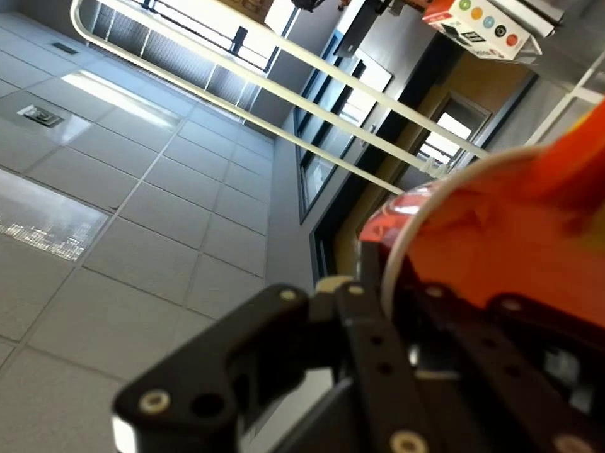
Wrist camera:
**Find the distance between the tiled ceiling at (65, 296) and the spot at pixel (18, 37).**
3.39 m

**How far off is the spot at pixel (40, 324) from whoever took this picture?**
2.15 m

**Camera-to-tiled ceiling at (65, 296) range?**
2.35 m

**Depth reading at the spot at pixel (495, 123)?**
1.33 m

**How far into the scene is the spot at pixel (278, 67), counting from the camera?**
4.22 m

**How far is the spot at pixel (5, 97) from me, looking through this camera?**
3.49 m

**Give me the range from the camera to the spot at pixel (18, 37).**
4.40 m

**Estimate the camera's range to the spot at pixel (144, 273).**
2.75 m

